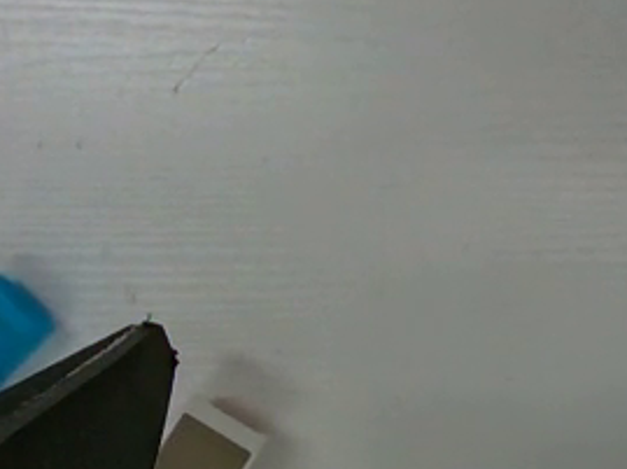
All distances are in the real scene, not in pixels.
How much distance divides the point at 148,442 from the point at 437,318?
16.3cm

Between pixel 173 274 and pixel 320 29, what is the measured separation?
91 millimetres

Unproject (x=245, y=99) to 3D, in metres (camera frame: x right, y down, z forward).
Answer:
(-0.021, -0.043, 0.299)

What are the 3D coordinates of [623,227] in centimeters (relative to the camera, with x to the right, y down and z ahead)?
(10.0, -0.2, 28.7)

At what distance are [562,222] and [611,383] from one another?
2.16 inches

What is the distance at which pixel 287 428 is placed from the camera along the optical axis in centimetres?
30.2

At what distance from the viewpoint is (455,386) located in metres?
0.295

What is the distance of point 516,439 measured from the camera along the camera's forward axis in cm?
29.4

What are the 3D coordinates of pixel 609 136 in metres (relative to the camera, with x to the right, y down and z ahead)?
(0.095, -0.032, 0.286)

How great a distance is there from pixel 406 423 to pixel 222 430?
0.198ft

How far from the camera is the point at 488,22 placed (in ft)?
0.948

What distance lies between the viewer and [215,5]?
0.978 feet

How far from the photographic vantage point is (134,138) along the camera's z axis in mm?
303

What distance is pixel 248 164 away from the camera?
0.982ft

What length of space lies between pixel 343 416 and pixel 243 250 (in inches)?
2.46

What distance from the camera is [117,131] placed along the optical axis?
30.3 centimetres

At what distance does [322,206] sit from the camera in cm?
29.7

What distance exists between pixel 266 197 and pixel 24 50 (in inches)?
3.56
